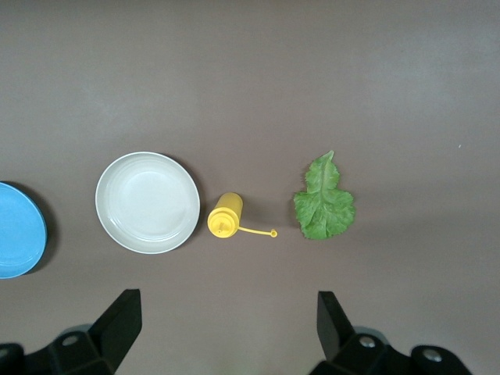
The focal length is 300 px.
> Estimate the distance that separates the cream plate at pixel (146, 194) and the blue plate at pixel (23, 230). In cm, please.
Around 25.2 centimetres.
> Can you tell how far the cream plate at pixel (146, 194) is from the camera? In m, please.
Around 0.586 metres.
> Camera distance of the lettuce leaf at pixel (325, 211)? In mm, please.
Around 577 millimetres.
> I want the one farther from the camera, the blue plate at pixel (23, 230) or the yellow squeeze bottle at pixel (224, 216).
The blue plate.
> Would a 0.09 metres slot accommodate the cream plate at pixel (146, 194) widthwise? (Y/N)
N.
